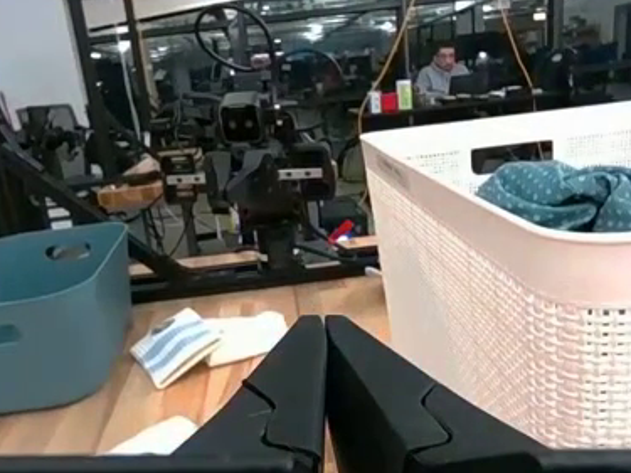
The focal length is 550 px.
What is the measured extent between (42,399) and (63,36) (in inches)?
142.32

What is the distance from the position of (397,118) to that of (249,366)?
4137 millimetres

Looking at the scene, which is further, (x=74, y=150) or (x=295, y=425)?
(x=74, y=150)

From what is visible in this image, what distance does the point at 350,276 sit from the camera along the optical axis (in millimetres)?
769

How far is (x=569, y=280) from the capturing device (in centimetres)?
18.1

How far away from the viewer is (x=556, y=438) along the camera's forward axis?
206 mm

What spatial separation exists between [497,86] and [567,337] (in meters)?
4.904

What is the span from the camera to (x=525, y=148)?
21.11 inches

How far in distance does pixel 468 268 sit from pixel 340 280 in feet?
1.636

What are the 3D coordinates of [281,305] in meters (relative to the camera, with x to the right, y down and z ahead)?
(-0.043, 0.088, 0.695)

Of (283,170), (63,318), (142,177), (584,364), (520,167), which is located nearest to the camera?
(584,364)

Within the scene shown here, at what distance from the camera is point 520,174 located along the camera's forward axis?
0.374 meters

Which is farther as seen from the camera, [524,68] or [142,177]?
[524,68]

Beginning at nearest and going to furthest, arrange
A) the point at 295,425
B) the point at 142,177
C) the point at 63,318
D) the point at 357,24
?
1. the point at 295,425
2. the point at 63,318
3. the point at 142,177
4. the point at 357,24

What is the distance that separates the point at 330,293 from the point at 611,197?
1.428 feet

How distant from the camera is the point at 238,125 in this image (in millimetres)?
590

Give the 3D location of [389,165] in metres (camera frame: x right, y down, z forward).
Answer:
(0.051, -0.049, 0.393)

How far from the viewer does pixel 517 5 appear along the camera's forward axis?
14.917ft

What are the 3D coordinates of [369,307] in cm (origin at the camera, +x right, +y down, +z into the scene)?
(6.4, 8.5, 66.5)

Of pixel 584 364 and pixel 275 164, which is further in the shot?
pixel 275 164

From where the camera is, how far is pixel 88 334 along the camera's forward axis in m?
0.505

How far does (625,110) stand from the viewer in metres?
0.535

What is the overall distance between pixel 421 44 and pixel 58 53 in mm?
2806
